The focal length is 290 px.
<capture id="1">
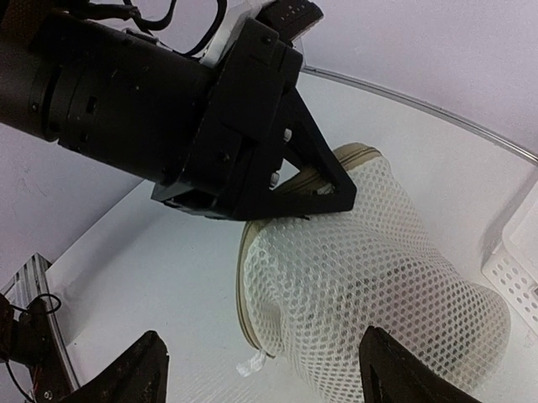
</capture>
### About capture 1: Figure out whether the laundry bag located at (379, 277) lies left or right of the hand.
Right, that's it.

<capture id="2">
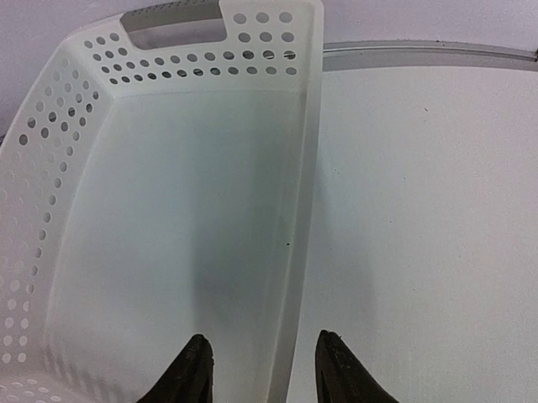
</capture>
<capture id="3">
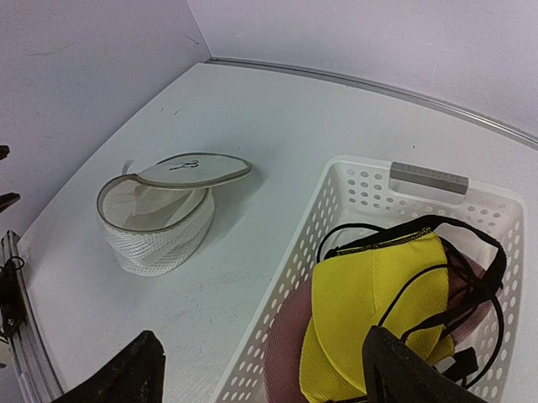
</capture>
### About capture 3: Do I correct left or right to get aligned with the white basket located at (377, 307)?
Looks like right.

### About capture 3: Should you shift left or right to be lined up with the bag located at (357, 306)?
I'm going with right.

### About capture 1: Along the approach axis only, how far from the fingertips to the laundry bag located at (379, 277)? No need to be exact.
Approx. 39 mm.

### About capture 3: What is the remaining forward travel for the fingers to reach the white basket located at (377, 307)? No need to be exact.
95 mm.

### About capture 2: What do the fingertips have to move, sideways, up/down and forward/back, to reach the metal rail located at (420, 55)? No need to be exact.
153 mm to the right, 117 mm up and 205 mm forward in the hand's frame.

